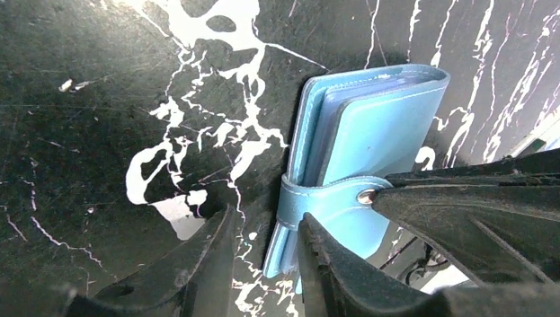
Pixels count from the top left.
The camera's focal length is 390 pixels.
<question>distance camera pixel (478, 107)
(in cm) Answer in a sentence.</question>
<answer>The z-distance from the camera to pixel (478, 107) is 26.2cm.</answer>
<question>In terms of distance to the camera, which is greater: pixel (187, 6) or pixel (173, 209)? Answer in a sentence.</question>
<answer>In terms of distance to the camera, between pixel (187, 6) and pixel (173, 209) the larger belongs to pixel (173, 209).</answer>
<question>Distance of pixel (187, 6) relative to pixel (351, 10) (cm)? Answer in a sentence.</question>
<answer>The distance separating pixel (351, 10) and pixel (187, 6) is roughly 6.3cm.</answer>
